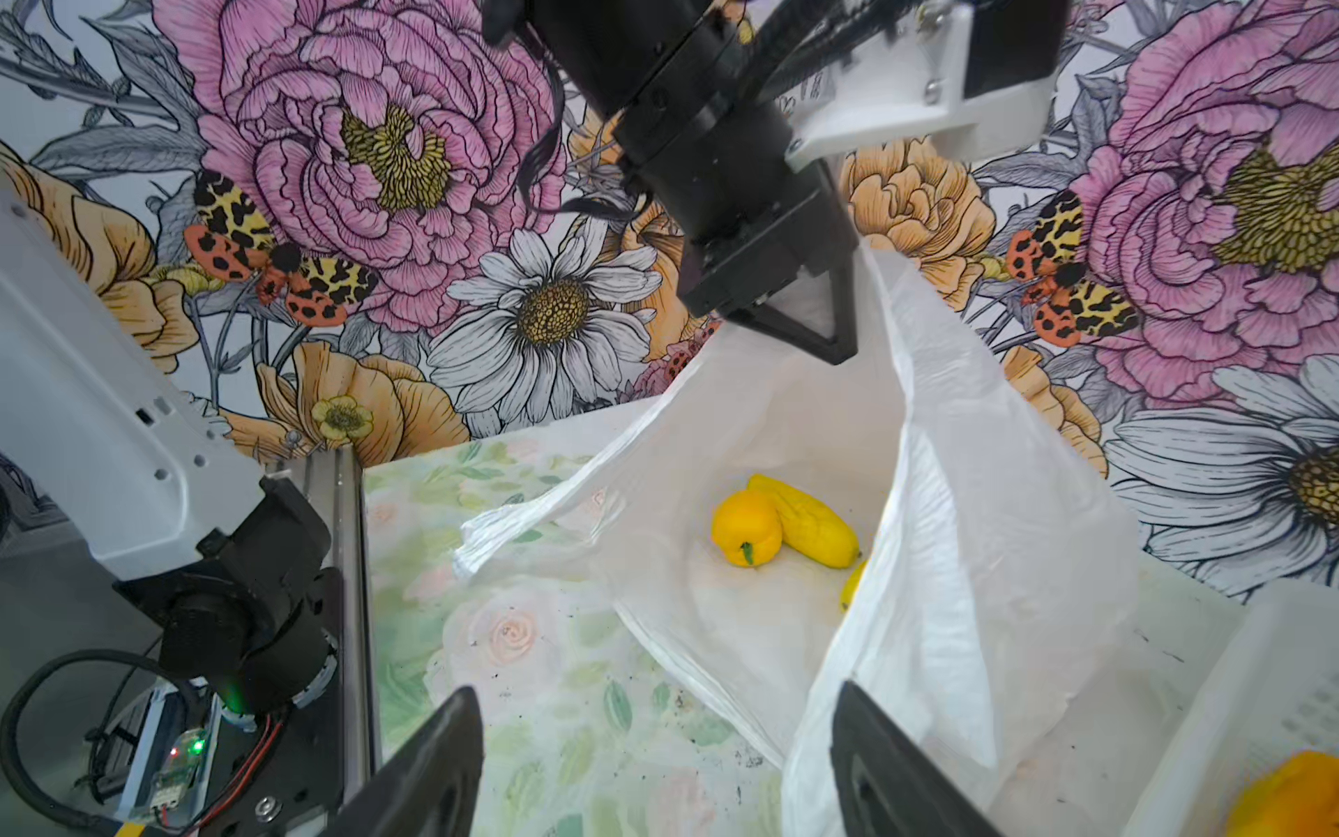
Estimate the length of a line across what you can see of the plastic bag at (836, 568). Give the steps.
Real span ≈ 27.4 cm
Endpoints: (695, 693), (1024, 402)
Apparent span = √((1024 − 695)² + (693 − 402)²) = 439 px
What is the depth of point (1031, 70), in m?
0.157
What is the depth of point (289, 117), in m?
0.434
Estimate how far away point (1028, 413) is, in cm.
24.3
